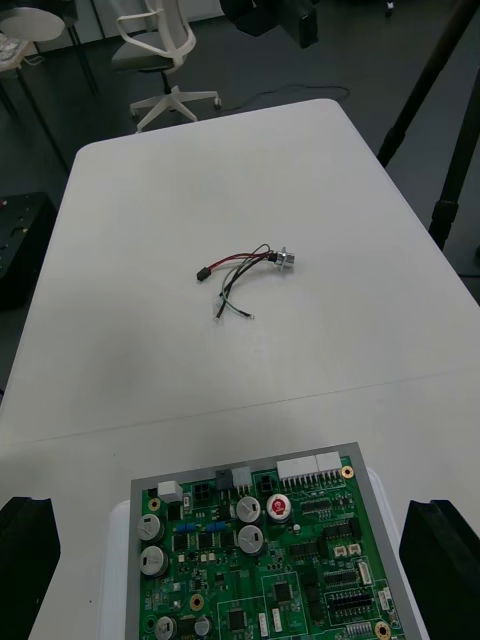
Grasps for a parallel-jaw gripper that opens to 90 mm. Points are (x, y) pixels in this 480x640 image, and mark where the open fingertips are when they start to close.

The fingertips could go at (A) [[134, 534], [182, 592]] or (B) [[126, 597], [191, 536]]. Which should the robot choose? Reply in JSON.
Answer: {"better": "B", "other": "blocked"}

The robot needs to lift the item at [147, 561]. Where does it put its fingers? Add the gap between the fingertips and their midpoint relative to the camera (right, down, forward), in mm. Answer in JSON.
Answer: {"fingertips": [[148, 593], [164, 533]], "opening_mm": 39, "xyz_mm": [-57, 179, 288]}

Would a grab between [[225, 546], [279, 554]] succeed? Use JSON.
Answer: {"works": true}

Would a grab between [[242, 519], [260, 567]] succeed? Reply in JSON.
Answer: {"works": true}

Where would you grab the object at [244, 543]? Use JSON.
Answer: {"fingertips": [[227, 544], [278, 540]]}

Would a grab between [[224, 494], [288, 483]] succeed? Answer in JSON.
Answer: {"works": false, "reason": "finger_hits_object"}

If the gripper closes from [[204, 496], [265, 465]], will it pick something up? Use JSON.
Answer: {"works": true}

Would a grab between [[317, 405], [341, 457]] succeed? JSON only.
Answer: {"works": false, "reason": "finger_hits_object"}

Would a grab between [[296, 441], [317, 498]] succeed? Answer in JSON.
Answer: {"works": true}

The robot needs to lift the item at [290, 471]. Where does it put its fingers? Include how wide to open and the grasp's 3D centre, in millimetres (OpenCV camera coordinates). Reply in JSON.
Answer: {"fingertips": [[302, 446], [314, 491]], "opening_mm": 36, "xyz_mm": [59, 118, 313]}

